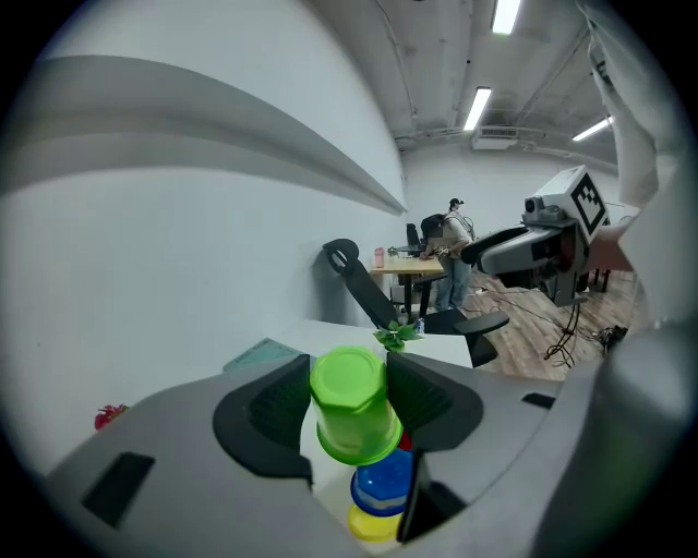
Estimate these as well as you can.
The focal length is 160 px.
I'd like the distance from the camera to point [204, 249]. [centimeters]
33.5 cm
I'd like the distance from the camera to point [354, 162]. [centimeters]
81.6 cm
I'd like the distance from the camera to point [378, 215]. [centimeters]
184.6 cm
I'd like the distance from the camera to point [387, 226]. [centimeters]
222.2 cm
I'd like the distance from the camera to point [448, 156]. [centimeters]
316.4 cm
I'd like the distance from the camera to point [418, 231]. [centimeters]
393.2 cm
